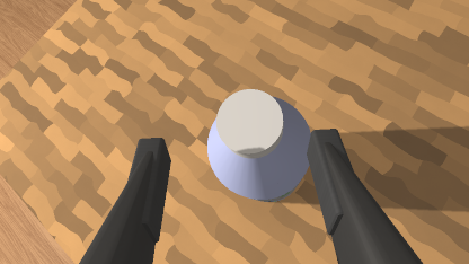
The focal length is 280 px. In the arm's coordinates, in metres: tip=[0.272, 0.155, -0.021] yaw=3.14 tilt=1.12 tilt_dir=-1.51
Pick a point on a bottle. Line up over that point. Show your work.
Bottle: pixel (254, 135)
Where the gripper would land, going straight down: (241, 150)
Error right in the picture ≈ 0.006 m
Error up in the picture ≈ 0.006 m
Picture right, in the arm's axes = (cos(yaw), sin(yaw)) = (cos(3.14), sin(3.14)) = (-1.000, 0.002)
Picture up, in the arm's axes = (-sin(yaw), cos(yaw)) = (-0.002, -1.000)
Move = error right · picture right + error up · picture up = 0.006 · (-1.000, 0.002) + 0.006 · (-0.002, -1.000) = (-0.006, -0.006) m
Goal = tip + move = (0.272, 0.155) + (-0.006, -0.006) = (0.266, 0.149) m
Length of the move = √((-0.006)² + (-0.006)²) = 0.008 m
Lined up already (within 0.02 m)? 0.008 < 0.02, so yes
